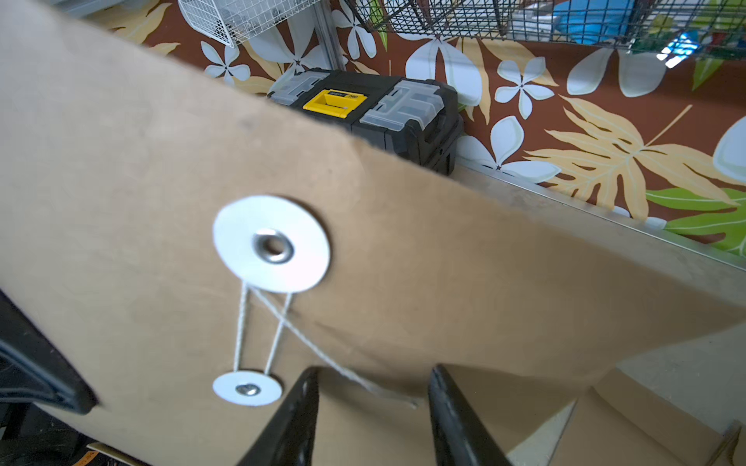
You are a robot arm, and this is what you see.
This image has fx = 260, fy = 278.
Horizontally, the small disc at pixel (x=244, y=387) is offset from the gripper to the left.
